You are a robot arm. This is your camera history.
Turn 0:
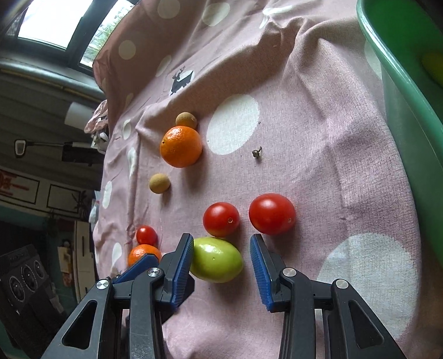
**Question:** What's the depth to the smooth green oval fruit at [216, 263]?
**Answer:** approximately 11.1 cm

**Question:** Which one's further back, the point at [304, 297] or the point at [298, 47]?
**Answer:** the point at [298, 47]

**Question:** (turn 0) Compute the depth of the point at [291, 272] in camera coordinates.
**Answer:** approximately 7.4 cm

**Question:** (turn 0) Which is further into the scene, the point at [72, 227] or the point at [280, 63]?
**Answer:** the point at [72, 227]

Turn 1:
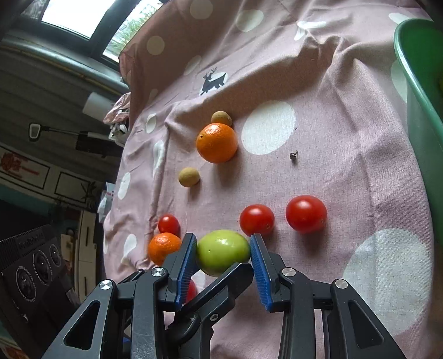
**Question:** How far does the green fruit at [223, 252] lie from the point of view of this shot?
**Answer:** approximately 10.2 cm

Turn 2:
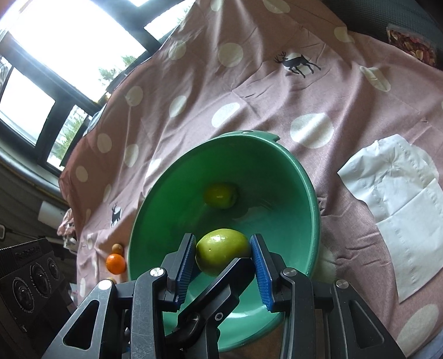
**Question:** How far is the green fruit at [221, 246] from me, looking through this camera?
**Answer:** approximately 10.5 cm

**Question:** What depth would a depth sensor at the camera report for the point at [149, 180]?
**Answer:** approximately 33.5 cm

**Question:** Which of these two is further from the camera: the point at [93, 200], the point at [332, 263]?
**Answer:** the point at [93, 200]

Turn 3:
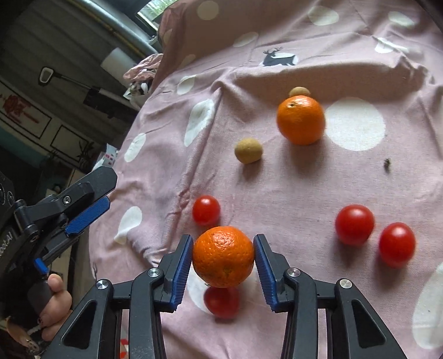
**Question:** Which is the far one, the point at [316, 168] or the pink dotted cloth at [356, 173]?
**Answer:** the point at [316, 168]

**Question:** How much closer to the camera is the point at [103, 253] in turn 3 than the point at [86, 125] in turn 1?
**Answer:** 86.2 cm

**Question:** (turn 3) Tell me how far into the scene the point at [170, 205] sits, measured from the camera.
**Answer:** approximately 16.7 cm

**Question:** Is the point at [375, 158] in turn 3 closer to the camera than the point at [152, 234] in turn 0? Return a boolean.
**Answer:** true

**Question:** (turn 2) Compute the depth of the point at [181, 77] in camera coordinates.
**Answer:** approximately 44.2 cm

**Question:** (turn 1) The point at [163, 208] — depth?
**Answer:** approximately 23.5 cm

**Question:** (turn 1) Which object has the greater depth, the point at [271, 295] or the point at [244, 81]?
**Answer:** the point at [244, 81]

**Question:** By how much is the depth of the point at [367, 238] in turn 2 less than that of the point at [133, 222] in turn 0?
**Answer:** 10.1 cm

